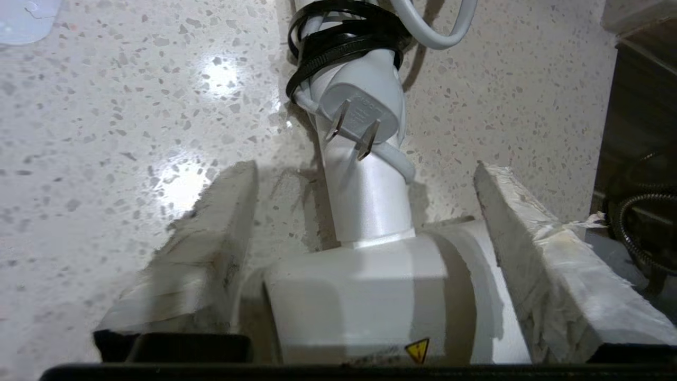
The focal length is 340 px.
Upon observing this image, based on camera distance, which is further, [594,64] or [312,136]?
[594,64]

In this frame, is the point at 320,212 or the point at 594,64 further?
the point at 594,64

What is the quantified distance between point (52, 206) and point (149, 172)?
0.110ft

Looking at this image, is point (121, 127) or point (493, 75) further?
point (493, 75)

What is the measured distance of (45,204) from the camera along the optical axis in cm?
11.8

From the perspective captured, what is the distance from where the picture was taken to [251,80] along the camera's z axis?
0.14 m

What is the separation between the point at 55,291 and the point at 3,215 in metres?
0.03

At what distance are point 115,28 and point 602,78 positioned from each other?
26.9 cm

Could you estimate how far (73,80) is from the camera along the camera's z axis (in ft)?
0.40

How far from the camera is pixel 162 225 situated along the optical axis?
13.0cm

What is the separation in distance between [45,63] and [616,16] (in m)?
0.29

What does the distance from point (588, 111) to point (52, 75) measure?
0.896ft

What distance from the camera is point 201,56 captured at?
0.14m

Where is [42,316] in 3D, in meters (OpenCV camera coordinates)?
(-0.105, 0.044, 0.117)

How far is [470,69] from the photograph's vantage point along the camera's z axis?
0.579 feet

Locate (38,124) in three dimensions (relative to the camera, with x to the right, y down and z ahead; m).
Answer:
(-0.107, -0.024, 0.118)

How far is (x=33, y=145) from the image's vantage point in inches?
4.63

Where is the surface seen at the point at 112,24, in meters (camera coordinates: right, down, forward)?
(-0.086, -0.063, 0.126)

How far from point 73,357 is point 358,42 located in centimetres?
15.1

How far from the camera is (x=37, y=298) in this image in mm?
117

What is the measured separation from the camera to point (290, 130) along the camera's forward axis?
0.480 ft
